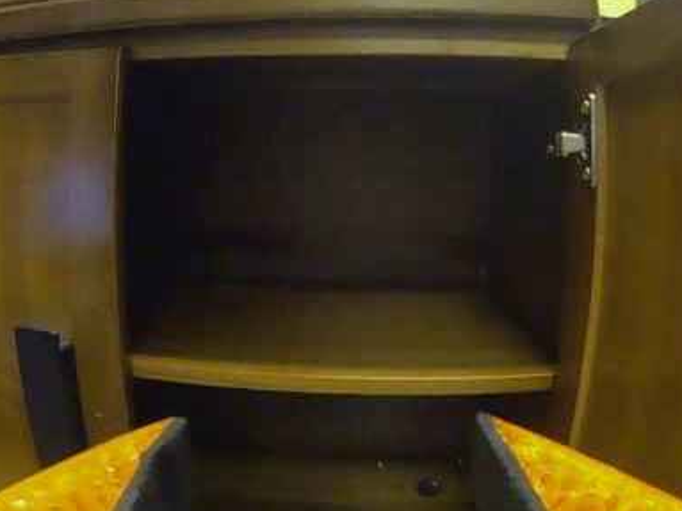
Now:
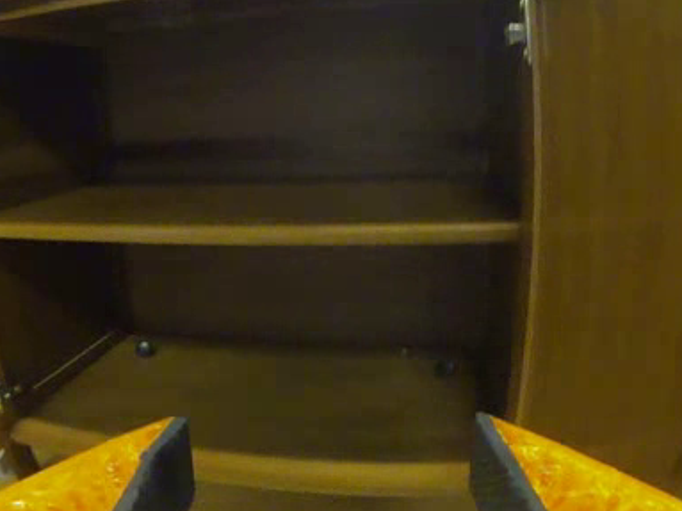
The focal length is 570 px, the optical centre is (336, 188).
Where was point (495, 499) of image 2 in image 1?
on the gripper
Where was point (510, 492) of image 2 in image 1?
on the gripper
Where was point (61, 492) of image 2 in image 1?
on the gripper
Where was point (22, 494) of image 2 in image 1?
on the gripper
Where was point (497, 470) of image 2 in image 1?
on the gripper
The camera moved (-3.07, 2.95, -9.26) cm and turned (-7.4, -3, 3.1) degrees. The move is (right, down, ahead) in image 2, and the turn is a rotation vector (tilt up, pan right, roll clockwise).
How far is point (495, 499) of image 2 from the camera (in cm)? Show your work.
Same point in image 1: it moves with the camera, so can't triangulate
Estimated depth ~ 11.4 cm
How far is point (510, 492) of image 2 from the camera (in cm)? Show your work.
Same point in image 1: it moves with the camera, so can't triangulate
Estimated depth ~ 10.6 cm
